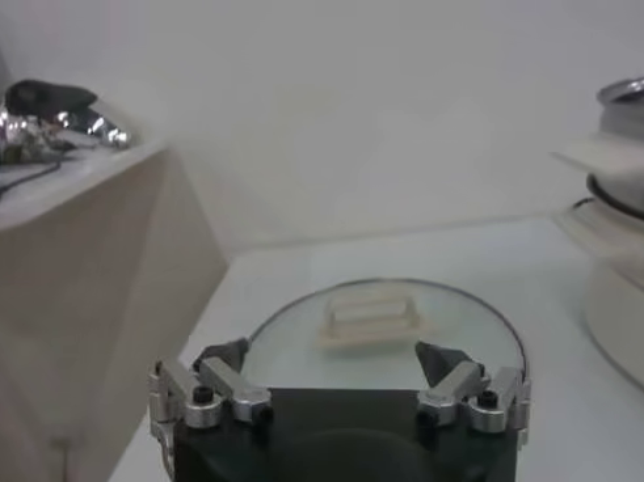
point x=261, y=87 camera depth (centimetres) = 64.1
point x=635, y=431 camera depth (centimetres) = 31.7
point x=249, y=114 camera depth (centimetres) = 65.9
